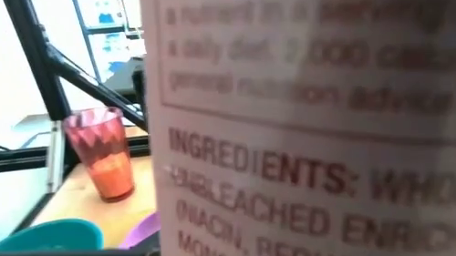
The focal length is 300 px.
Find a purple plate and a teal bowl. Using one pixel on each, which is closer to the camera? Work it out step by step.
Purple plate: at (147, 228), depth ≈ 44.1 cm
Teal bowl: at (64, 234), depth ≈ 39.6 cm
Comparison: 39.6 < 44.1
Closer to the camera: teal bowl
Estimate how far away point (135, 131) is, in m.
0.768
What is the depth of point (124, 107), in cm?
62.7
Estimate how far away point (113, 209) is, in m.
0.522
